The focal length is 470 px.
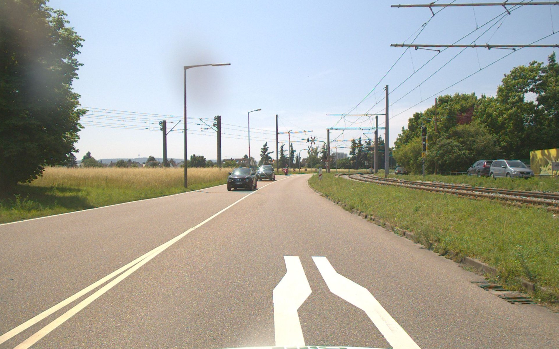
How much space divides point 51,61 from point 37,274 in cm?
1742

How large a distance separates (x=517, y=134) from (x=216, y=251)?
5793 centimetres

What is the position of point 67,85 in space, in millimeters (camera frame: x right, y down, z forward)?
(-9797, -3897, 21827)

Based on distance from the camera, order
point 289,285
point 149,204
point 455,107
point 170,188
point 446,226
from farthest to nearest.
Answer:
point 455,107 → point 170,188 → point 149,204 → point 446,226 → point 289,285

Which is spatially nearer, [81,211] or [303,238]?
[303,238]

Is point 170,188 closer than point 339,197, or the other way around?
point 339,197

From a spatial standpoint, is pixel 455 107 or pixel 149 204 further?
pixel 455 107

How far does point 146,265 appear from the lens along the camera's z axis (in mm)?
7783

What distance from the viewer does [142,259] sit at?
8248mm

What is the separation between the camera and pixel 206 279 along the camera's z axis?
6833 mm

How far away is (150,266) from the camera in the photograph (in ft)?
25.0

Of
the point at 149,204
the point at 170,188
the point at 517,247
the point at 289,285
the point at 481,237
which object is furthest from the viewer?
the point at 170,188

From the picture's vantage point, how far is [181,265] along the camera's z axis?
7.74 meters

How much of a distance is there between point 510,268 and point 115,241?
7.77 metres

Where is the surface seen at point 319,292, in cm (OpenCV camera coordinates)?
(53, 148, 617)

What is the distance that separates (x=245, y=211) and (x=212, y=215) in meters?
1.75

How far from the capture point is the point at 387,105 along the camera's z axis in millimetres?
59252

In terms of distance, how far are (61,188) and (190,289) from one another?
25.0 m

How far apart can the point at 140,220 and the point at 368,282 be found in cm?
932

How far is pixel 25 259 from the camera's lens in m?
8.31

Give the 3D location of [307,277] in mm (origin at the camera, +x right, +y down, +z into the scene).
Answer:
(417, 1465, 7007)

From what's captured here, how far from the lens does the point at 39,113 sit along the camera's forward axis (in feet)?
64.2

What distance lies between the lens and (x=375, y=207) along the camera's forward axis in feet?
53.9
